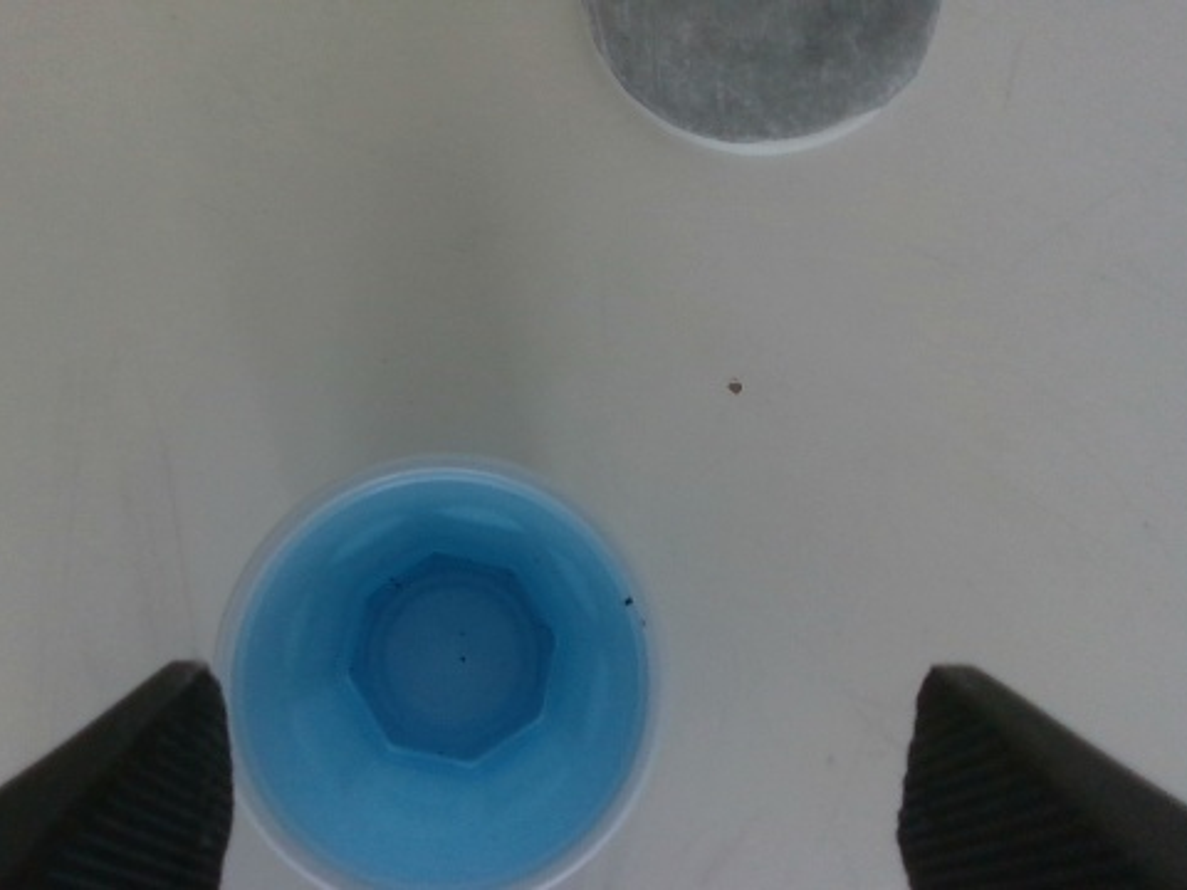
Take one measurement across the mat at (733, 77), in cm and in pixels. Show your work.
Physical size ≈ 7.3 cm
Endpoints: (614, 77), (913, 77)
Size in the image = 913 - 614 = 299 px
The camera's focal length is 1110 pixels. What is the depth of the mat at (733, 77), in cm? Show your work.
Distance from the camera = focal length × physical size / size in the image = 1110 × 7.3 / 299 = 27.1 cm
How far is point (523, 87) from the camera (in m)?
0.27
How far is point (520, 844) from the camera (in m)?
0.23
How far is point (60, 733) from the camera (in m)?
0.24
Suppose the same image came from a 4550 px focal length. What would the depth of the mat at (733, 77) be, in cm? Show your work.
Distance from the camera = focal length × physical size / size in the image = 4550 × 7.3 / 299 = 111.1 cm
